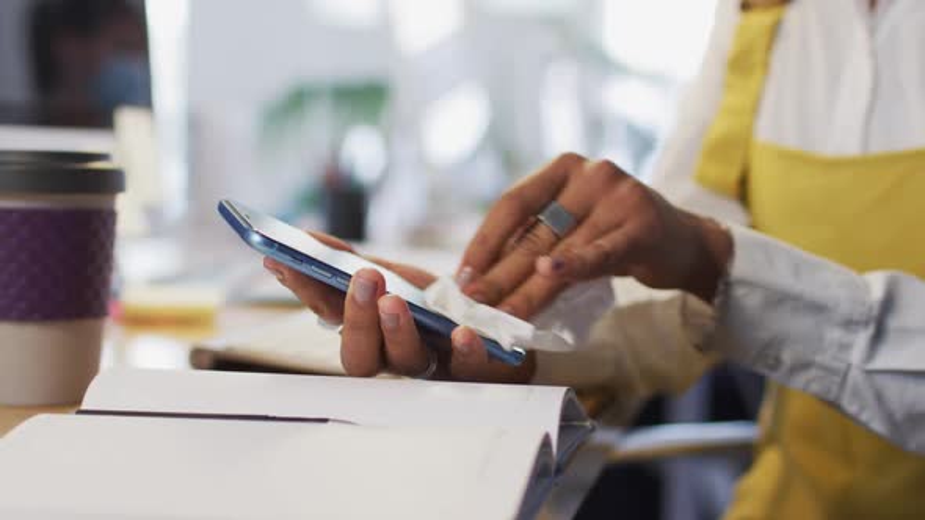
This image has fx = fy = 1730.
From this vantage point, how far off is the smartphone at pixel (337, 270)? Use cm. I'd say 72.4 centimeters.
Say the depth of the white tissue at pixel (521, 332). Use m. It's roughly 0.734 meters from the lens.
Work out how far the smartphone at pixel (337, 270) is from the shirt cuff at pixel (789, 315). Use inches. They're about 11.9 inches apart.
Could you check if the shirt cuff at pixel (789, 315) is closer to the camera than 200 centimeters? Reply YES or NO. YES
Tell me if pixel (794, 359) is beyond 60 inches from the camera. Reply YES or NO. NO
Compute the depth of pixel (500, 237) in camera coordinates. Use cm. It's roughly 82.9 centimeters from the lens.
